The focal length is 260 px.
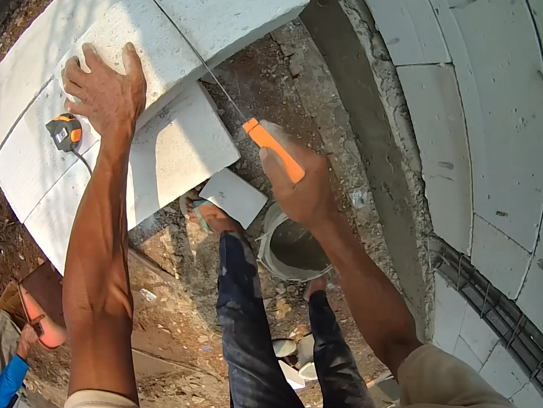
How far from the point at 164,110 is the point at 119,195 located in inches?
9.11

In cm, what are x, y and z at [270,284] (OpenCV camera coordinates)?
(-0.5, 34.5, 106.2)

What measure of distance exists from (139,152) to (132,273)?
2.597ft

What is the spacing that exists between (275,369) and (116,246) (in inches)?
18.89

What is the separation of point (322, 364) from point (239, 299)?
0.396 m

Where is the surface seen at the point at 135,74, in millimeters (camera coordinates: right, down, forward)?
(-190, -182, 285)

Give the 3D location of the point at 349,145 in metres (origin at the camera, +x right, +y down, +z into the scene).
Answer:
(0.290, -0.219, 0.903)

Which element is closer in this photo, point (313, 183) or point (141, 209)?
point (313, 183)

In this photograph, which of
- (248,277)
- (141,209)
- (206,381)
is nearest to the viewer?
(141,209)

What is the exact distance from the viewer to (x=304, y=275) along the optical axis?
0.856 meters

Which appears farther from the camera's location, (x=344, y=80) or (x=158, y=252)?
(x=158, y=252)

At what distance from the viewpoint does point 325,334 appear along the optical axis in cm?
80.2

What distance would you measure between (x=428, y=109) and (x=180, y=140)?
0.543m

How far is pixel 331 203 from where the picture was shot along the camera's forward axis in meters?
0.329

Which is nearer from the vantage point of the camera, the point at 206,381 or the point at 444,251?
the point at 444,251

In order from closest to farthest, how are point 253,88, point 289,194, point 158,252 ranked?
point 289,194
point 253,88
point 158,252

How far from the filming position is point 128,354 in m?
0.178

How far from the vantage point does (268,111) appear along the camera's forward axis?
852mm

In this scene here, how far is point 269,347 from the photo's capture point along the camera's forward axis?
0.551 m

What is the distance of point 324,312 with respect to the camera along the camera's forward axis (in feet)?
2.805

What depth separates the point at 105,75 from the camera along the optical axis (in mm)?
260

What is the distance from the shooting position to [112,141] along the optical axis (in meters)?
0.270

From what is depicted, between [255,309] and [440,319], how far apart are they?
900 mm
